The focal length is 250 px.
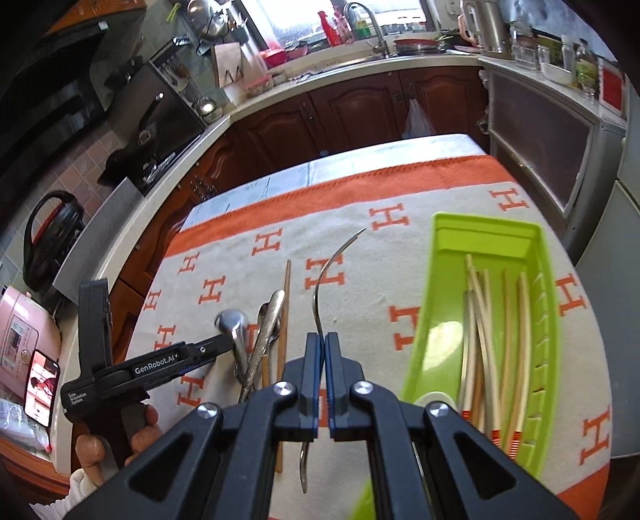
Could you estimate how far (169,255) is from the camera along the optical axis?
0.459 meters

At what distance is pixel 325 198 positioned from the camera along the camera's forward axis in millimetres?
364

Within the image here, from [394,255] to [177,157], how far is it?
0.796 meters

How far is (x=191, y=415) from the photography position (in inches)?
2.38

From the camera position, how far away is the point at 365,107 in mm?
794

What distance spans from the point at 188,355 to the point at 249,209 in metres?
0.320

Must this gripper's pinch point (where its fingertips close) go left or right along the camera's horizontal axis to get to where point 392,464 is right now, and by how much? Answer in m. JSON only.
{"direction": "right", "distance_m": 0.016}

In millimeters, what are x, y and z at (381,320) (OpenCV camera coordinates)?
(57, 42, 223)

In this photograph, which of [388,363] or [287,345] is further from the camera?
[287,345]

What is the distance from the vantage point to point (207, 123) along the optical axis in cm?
89.6

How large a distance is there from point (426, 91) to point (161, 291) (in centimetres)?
108.3

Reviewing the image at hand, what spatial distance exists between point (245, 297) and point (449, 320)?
23.6 centimetres

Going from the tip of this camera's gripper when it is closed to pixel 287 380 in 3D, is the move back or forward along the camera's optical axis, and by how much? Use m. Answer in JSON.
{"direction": "back", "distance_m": 0.043}

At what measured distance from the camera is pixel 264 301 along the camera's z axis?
11.31 inches

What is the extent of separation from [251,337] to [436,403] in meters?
0.229

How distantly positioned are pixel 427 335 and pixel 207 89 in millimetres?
1324

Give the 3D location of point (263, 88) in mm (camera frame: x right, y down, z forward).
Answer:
(-297, -976, 974)

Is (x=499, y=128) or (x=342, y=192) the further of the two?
(x=499, y=128)

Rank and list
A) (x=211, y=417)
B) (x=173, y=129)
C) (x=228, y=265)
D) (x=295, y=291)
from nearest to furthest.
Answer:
(x=211, y=417)
(x=295, y=291)
(x=228, y=265)
(x=173, y=129)

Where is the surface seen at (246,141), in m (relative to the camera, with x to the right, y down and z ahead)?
(-0.332, -0.602, 0.941)

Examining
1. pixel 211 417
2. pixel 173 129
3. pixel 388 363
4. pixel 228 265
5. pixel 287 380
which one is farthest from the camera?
pixel 173 129

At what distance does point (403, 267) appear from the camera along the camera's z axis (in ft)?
0.811

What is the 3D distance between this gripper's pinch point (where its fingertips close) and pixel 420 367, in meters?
0.103

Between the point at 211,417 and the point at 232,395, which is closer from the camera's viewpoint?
the point at 211,417

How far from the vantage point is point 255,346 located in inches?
9.38

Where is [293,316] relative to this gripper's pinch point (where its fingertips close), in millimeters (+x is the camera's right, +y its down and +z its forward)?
(-30, 7, 131)

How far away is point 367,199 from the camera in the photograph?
1.075 feet
